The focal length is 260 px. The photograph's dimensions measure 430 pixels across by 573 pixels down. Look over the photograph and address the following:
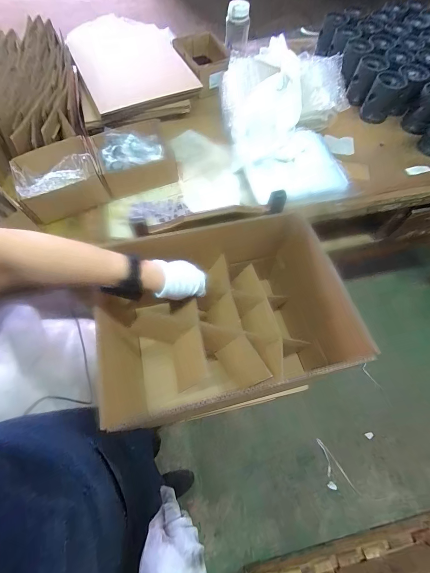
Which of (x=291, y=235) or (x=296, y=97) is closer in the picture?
(x=291, y=235)

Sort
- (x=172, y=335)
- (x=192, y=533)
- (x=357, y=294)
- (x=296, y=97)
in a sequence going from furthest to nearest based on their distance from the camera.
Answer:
(x=357, y=294), (x=296, y=97), (x=172, y=335), (x=192, y=533)

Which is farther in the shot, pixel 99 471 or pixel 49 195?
pixel 49 195

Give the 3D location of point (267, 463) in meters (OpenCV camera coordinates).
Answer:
(0.265, 0.890, 1.296)

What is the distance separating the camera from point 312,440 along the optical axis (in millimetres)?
1314

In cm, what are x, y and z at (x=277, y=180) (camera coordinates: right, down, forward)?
(18.4, -31.0, 75.3)

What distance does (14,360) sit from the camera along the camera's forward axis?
1.13 m

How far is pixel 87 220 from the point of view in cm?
69.5

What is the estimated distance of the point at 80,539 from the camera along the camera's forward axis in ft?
0.86

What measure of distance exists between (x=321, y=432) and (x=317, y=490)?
24.8 cm

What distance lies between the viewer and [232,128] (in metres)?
0.82

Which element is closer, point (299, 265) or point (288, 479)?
point (299, 265)

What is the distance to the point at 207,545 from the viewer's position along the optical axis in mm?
1112

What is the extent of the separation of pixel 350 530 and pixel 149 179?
1631mm

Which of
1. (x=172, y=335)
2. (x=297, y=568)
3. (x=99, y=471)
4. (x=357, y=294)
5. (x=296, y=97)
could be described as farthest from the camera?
(x=357, y=294)

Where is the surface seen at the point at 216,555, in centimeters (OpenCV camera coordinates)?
(0.5, 115.7, 110.9)

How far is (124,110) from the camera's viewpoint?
81.2cm

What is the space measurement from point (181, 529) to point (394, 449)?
1419 mm

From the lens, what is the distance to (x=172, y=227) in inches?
22.60

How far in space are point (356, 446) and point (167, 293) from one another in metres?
1.42

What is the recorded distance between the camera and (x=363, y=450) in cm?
130.6

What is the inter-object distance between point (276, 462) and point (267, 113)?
1506mm

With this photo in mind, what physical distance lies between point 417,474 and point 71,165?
2081 mm
